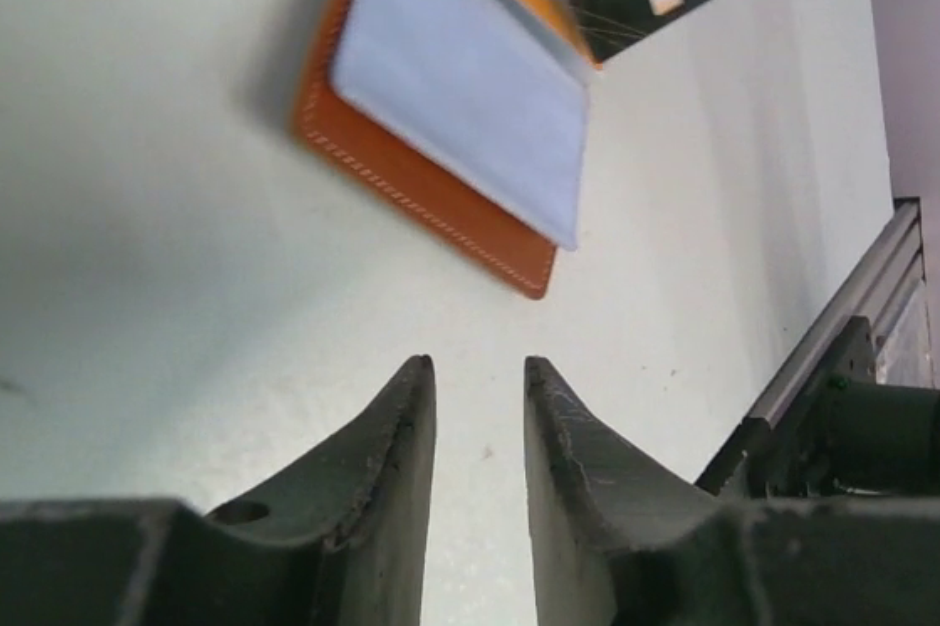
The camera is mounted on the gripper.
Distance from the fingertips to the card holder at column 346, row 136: 6.3cm.
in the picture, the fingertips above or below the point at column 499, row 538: Above.
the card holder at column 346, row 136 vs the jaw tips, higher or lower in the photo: Higher.
